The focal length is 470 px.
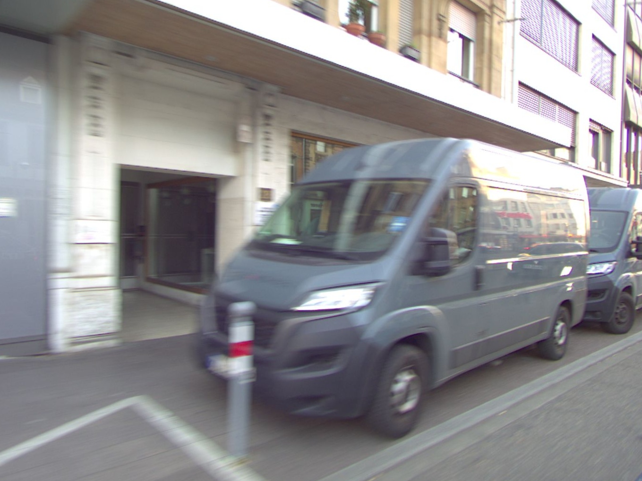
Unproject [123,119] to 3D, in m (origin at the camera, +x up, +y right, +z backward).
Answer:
(1.57, -2.68, -6.13)

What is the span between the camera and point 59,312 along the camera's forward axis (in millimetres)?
5318

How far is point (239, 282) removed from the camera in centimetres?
393

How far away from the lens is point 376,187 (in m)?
5.54

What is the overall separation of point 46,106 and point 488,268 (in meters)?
4.99

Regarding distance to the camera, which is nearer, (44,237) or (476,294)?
(476,294)

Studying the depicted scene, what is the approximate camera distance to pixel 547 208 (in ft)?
18.1

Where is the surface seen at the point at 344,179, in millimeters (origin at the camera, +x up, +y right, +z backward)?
(580, 221, -4635)

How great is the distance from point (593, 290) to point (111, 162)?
727 cm

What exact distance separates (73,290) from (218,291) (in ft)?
7.58

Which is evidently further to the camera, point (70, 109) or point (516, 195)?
point (70, 109)

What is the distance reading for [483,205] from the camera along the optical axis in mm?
4392

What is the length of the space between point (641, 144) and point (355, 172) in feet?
80.6

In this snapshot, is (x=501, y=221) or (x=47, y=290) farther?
(x=47, y=290)

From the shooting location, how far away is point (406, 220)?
12.4 feet

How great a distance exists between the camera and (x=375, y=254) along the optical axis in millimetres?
3664

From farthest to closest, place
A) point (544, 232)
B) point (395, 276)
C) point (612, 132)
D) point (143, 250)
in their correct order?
point (612, 132), point (143, 250), point (544, 232), point (395, 276)

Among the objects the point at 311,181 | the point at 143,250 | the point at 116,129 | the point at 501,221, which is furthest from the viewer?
the point at 143,250

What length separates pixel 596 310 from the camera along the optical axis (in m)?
7.68

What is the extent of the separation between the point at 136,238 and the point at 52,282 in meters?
5.14

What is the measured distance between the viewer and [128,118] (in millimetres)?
6191

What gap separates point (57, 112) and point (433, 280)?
4643mm

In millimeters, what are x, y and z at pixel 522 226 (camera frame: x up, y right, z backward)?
(140, 2067, -5028)
